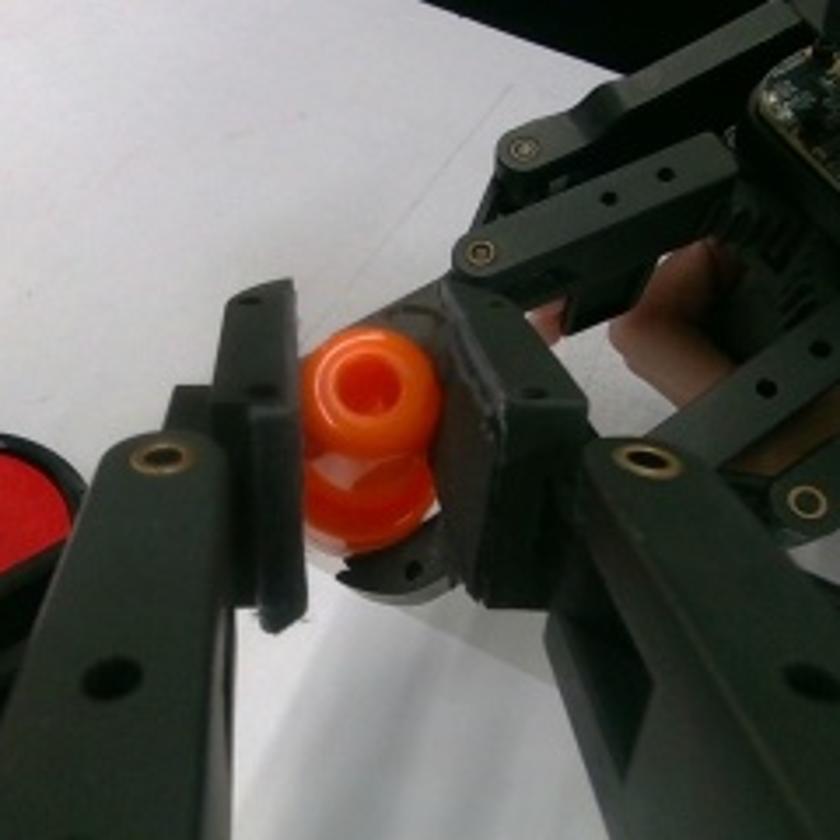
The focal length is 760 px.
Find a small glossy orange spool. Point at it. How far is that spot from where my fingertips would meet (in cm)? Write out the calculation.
Where the fingertips would meet: pixel (345, 387), depth ≈ 10.8 cm
Small glossy orange spool: pixel (369, 393), depth ≈ 10.5 cm
Forward = object depth - fingertip depth = 10.5 - 10.8 = -0.3 cm
Right of the fingertips ≈ 0.3 cm
Down from the fingertips ≈ 0.1 cm
Total distance = √(forward² + right² + down²) = √((-0.3)² + 0.3² + 0.1²) = 0.4 cm
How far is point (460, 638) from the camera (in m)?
0.20
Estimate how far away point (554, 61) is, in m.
0.42
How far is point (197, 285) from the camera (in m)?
0.27
